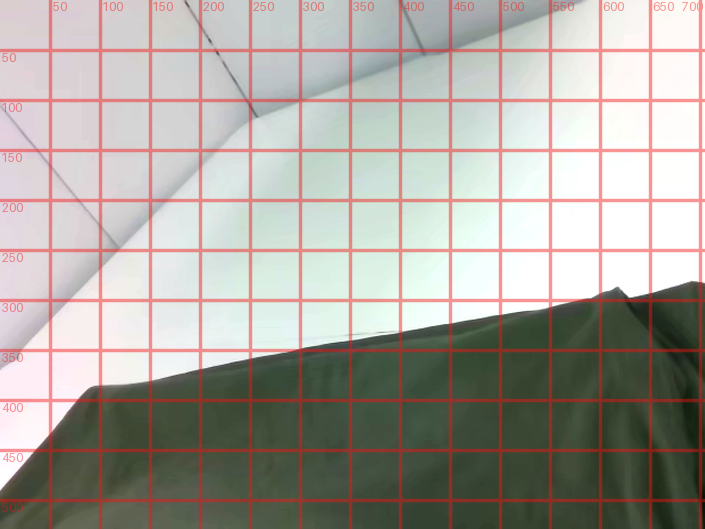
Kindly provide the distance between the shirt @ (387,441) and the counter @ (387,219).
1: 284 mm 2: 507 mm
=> 1: 284 mm
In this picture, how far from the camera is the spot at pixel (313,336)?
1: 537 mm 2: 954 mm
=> 1: 537 mm
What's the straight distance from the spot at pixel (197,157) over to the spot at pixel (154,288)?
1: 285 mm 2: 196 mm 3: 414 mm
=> 3: 414 mm
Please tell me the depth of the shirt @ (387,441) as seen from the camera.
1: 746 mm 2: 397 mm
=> 2: 397 mm
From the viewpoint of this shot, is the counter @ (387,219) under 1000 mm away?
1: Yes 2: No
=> 1: Yes
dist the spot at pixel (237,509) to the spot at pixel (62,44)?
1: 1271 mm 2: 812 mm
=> 2: 812 mm
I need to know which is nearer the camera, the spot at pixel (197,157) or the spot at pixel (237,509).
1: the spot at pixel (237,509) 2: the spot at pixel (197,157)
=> 1: the spot at pixel (237,509)
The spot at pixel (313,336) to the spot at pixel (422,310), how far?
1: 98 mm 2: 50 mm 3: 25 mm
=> 1: 98 mm
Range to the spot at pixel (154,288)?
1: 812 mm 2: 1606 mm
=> 1: 812 mm
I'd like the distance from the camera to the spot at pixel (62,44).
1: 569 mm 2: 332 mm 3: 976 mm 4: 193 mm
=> 3: 976 mm
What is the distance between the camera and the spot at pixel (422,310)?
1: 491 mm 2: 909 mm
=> 1: 491 mm
